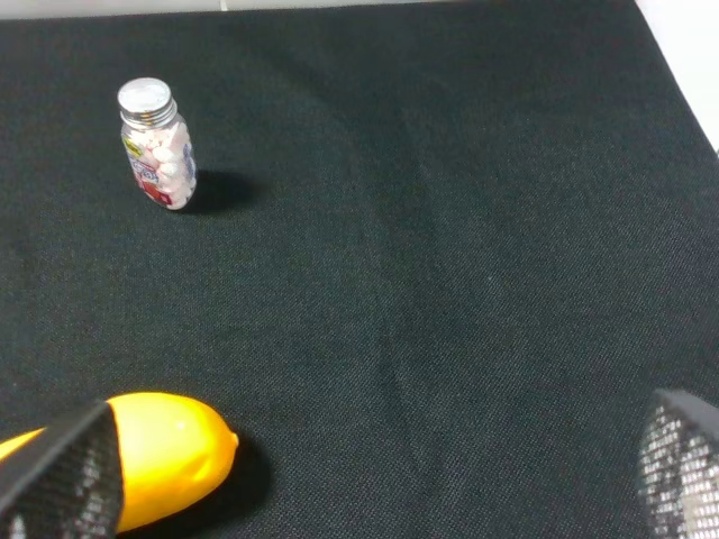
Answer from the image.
1. the jar at (155, 137) broader than 20 mm
Yes
2. Depth to the jar at (155, 137), please.
425 mm
